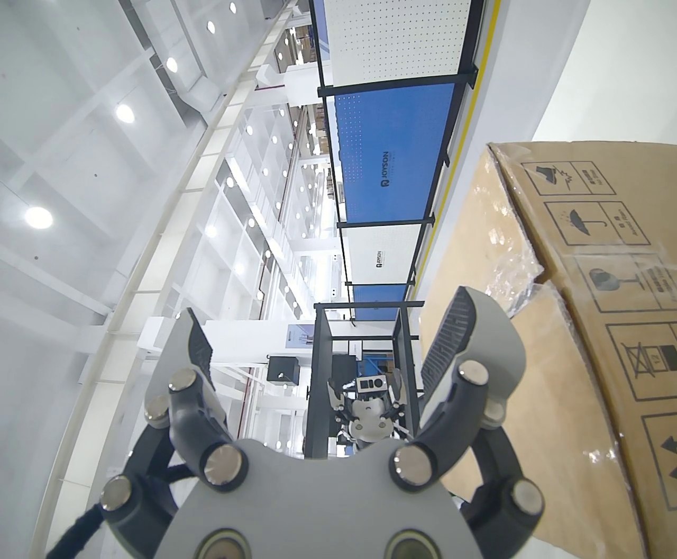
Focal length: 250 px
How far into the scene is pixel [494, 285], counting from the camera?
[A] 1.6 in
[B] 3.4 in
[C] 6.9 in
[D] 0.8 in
[C] 6.9 in
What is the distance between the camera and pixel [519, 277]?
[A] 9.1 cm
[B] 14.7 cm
[B] 14.7 cm
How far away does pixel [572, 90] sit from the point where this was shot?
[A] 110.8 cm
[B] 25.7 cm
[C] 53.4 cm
[B] 25.7 cm
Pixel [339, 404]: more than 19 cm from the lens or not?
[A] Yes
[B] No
[A] Yes
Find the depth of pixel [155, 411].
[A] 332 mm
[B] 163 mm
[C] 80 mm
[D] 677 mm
[C] 80 mm
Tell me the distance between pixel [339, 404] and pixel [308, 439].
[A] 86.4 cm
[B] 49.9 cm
[B] 49.9 cm
